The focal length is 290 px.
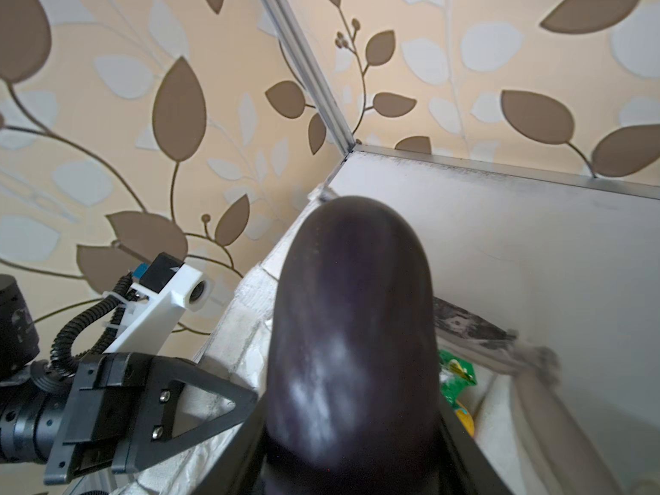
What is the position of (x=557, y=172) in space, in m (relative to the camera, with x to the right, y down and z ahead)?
(0.365, -0.112, 0.430)

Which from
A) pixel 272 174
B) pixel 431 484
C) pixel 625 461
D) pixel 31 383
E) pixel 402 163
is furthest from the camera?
pixel 272 174

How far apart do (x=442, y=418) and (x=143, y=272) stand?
27.3cm

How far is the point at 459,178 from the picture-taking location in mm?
504

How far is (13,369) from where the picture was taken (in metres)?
0.218

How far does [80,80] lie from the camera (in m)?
0.415

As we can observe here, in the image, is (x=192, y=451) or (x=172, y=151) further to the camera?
(x=172, y=151)

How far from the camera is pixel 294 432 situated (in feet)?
0.212

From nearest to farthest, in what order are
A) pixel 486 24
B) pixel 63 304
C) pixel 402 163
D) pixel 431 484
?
pixel 431 484 < pixel 486 24 < pixel 63 304 < pixel 402 163

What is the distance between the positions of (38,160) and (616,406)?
734mm

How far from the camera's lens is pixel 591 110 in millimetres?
342

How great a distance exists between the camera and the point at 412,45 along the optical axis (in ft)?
1.430

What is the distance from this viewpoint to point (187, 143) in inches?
20.59

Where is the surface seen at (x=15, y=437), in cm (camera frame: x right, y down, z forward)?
(-20.2, 11.4, 20.7)

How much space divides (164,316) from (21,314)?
86 mm

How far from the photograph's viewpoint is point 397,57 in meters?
0.468

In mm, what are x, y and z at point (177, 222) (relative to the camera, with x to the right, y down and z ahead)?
(-277, -43, 553)

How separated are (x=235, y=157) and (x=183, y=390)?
1.493 ft

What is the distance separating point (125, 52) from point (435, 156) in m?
0.538

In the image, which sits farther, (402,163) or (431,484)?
(402,163)

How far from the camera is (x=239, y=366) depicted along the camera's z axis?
9.18 inches

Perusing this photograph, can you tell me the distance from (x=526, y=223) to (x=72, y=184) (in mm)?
663

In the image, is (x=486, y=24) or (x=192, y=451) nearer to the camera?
(x=192, y=451)
